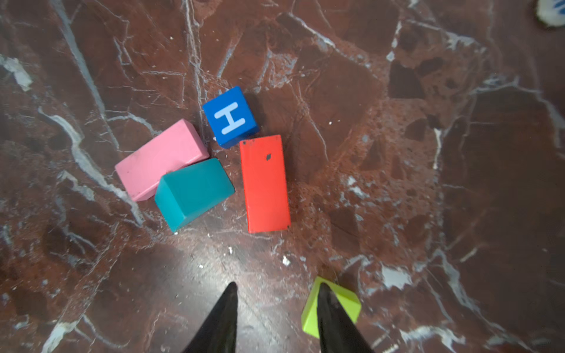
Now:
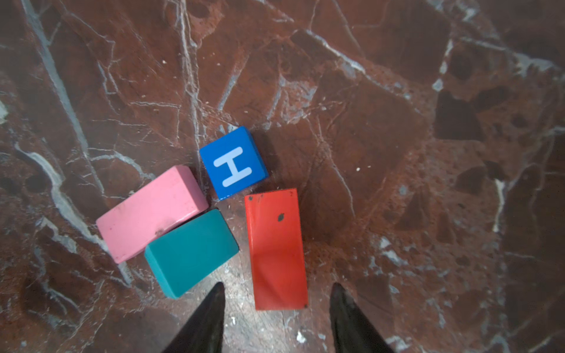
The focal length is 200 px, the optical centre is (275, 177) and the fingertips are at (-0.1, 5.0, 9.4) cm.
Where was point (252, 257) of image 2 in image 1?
[246, 190]
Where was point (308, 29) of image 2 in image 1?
[290, 12]
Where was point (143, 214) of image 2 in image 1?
[155, 158]
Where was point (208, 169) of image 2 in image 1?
[210, 121]
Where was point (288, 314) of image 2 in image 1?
[275, 241]
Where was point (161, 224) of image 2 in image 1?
[171, 166]
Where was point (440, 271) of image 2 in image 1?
[394, 201]
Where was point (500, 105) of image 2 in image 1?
[437, 71]
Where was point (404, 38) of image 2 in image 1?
[365, 20]
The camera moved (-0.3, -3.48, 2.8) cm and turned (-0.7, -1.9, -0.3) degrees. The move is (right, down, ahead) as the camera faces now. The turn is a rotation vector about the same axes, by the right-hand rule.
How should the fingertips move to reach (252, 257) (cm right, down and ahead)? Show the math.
In image 1: (246, 190)
Lens distortion: small
With the camera's turn undone = (246, 190) rotated by (0.7, 1.9, 0.3) degrees = (253, 187)
Parallax in y = 187 - 257 = -70 px
Pixels from centre = 187 - 177 = 10 px
Depth = (focal length * move down - pixels from centre * move ahead) / parallax = (200 * (-3.48) - 10 * 2.8) / (-70) = (-696 - 28) / (-70) = -724 / (-70) = 10.3 cm
Right of the camera ~ -1.2 cm
Down from the camera ~ 3.9 cm
From the fingertips = (right, down, depth) - fingertips = (-1.2, 3.9, 10.3) - (-0.1, 5.0, 9.4) = (-1.1, -1.1, 0.9) cm
Would closing now pinch that exact spot? maybe
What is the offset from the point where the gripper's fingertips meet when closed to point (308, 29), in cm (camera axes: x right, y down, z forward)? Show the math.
In image 1: (290, 12)
Lens distortion: small, but non-square pixels can throw off triangulation
Estimated depth ~ 12.1 cm
Right of the camera ~ 2.0 cm
Down from the camera ~ -8.4 cm
From the fingertips = (right, down, depth) - fingertips = (2.0, -8.4, 12.1) - (-0.1, 5.0, 9.4) = (2.1, -13.4, 2.7) cm
Would closing now pinch that exact spot? no
